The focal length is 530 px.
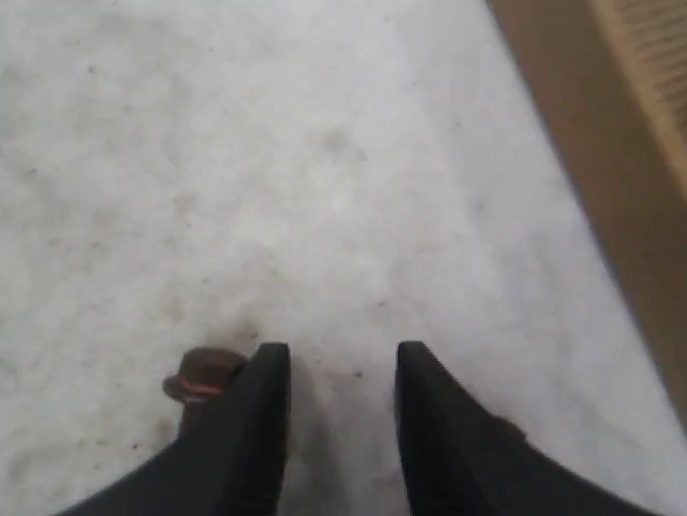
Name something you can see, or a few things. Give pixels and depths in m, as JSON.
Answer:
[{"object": "loose bolt", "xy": [199, 376], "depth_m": 0.115}]

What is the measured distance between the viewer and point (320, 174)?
0.447 feet

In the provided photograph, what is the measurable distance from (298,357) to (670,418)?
0.322 ft

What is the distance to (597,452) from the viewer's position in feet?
0.441

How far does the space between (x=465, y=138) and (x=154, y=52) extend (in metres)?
0.084

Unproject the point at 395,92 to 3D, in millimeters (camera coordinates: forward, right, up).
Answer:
(141, 14, 38)

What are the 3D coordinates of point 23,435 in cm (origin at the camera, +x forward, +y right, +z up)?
(12.1, -7.4, -4.6)

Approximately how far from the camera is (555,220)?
0.141 metres

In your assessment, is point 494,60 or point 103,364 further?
point 494,60

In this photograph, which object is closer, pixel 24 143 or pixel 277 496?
pixel 277 496

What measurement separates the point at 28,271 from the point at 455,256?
105 mm

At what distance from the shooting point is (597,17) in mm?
110

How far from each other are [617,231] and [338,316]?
73 millimetres

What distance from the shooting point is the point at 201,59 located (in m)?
0.137

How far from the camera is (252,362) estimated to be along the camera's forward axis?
102 mm

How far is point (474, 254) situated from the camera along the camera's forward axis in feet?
0.452

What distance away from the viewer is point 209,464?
0.070m

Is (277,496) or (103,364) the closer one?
(277,496)
